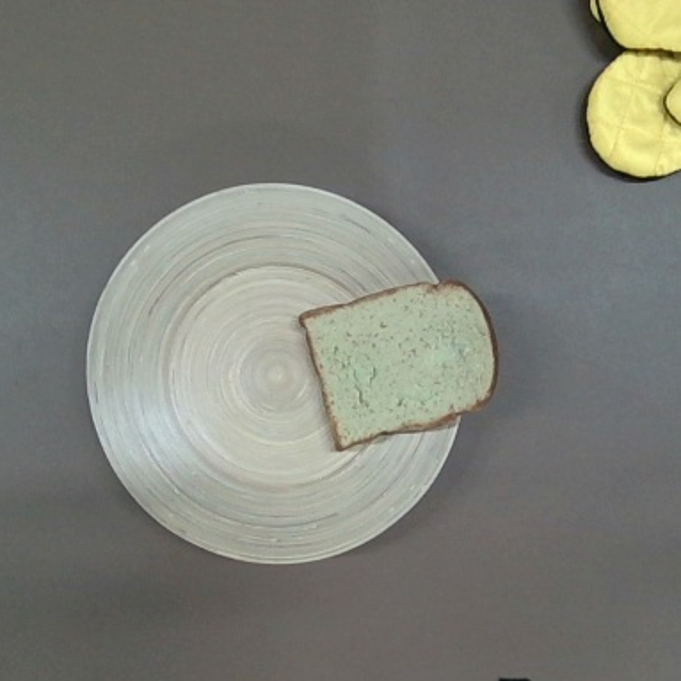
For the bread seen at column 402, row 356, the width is 14.0 cm.
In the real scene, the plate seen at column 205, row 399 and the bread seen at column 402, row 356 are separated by 17.2 cm, point to point.
